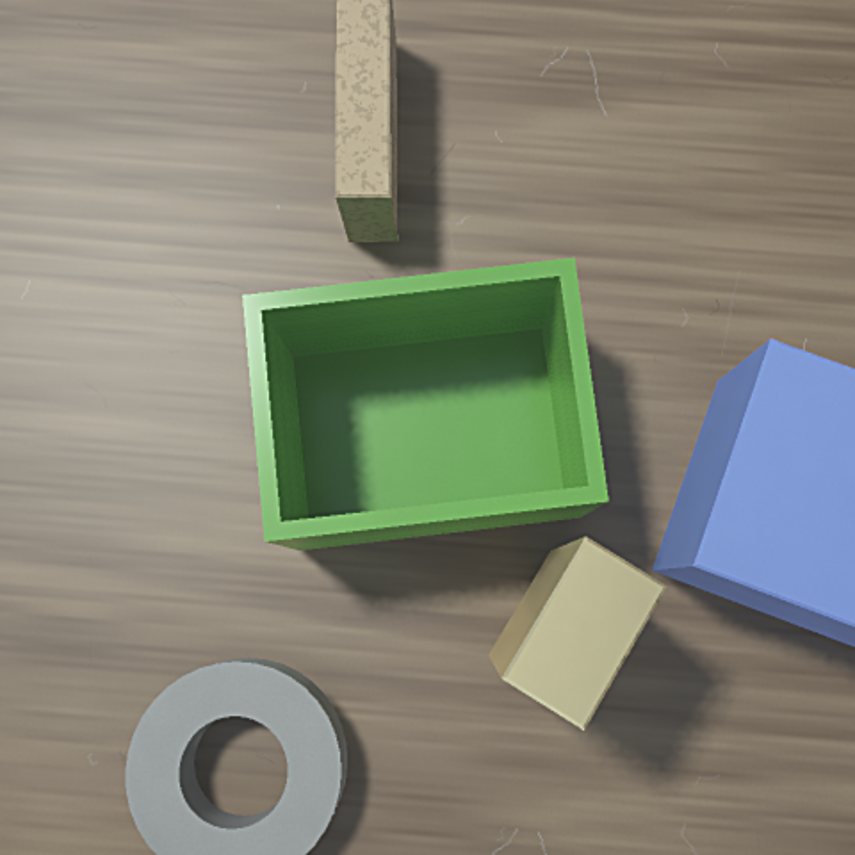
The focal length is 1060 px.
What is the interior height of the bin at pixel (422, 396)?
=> 0.059 meters.
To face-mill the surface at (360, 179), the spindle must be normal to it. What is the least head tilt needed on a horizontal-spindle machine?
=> 90°.
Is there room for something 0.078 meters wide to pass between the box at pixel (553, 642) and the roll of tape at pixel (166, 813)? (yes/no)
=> No.
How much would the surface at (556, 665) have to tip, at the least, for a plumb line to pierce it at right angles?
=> 0°.
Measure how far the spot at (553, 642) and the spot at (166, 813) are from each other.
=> 0.139 meters.
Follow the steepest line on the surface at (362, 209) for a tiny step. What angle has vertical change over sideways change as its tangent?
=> 90°.
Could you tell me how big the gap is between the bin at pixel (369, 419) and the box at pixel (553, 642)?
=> 0.009 meters.
